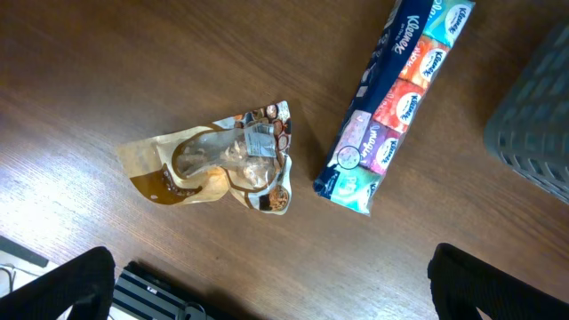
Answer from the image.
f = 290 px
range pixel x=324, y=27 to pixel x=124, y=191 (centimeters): 35.0
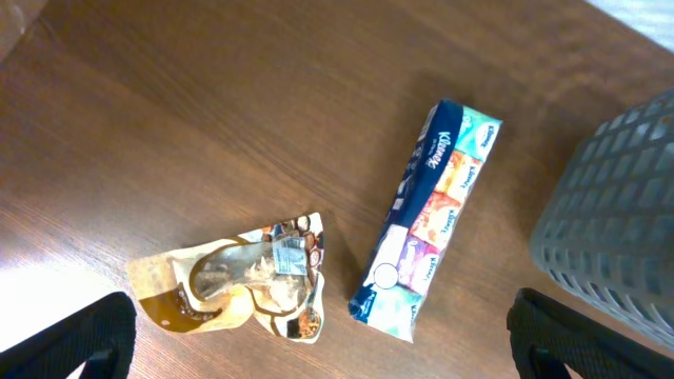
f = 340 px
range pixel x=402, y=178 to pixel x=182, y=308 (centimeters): 29.0
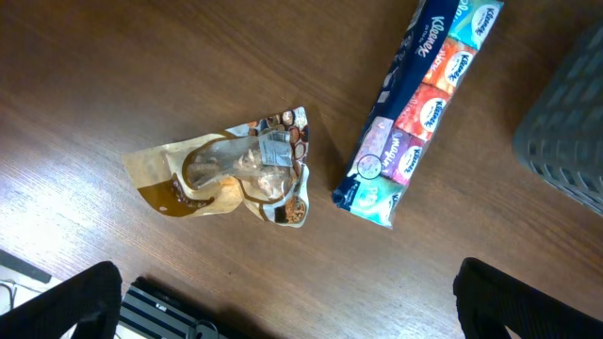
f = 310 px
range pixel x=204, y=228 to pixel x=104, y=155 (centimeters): 16.0
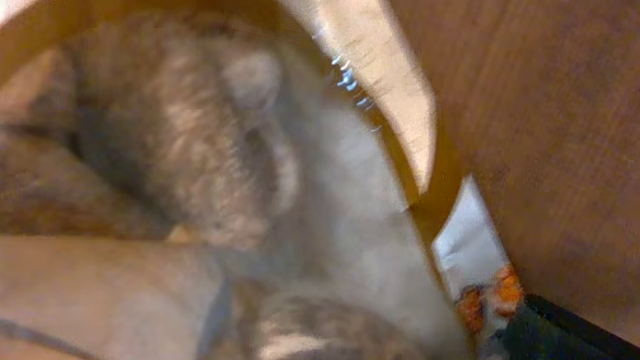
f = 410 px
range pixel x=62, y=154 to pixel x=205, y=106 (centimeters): 3.4
